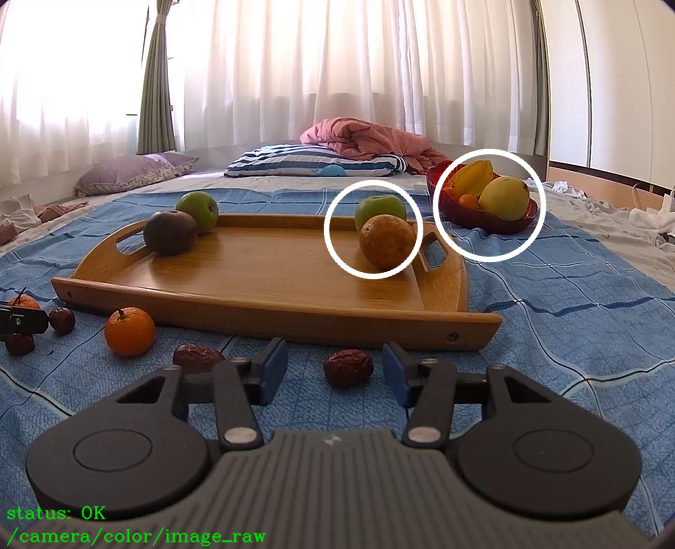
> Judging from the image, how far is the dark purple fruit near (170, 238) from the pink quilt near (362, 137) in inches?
37.9
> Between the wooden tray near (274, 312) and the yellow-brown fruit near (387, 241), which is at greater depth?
yellow-brown fruit
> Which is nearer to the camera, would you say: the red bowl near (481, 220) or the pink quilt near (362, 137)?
red bowl
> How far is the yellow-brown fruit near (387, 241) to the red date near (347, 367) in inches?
5.4
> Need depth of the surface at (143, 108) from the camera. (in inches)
52.6
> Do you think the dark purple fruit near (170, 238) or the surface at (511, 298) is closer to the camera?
surface at (511, 298)
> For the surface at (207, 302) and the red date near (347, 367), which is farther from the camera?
surface at (207, 302)
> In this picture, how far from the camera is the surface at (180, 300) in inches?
7.5
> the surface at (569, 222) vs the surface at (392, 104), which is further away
surface at (392, 104)
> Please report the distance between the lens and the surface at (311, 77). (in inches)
58.0
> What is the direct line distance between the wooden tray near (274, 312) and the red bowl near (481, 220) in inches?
15.3
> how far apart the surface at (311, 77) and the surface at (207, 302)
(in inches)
65.4
